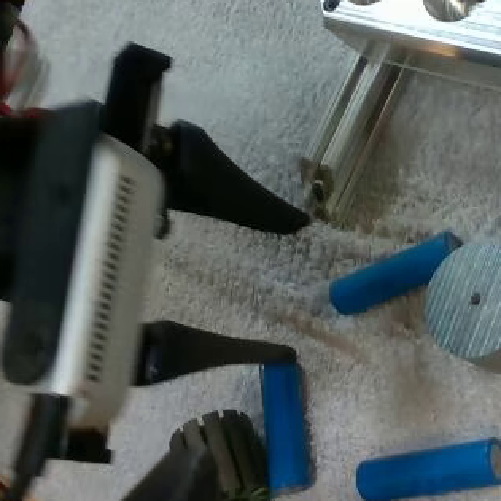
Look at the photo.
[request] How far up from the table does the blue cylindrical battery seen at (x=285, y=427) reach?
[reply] approximately 1.6 cm
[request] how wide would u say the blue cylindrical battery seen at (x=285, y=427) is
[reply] approximately 1.9 cm
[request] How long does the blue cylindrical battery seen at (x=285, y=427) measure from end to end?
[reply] approximately 5.9 cm
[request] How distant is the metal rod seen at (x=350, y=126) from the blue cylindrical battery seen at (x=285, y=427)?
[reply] approximately 14.6 cm
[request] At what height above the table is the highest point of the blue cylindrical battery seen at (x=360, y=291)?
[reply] approximately 1.6 cm
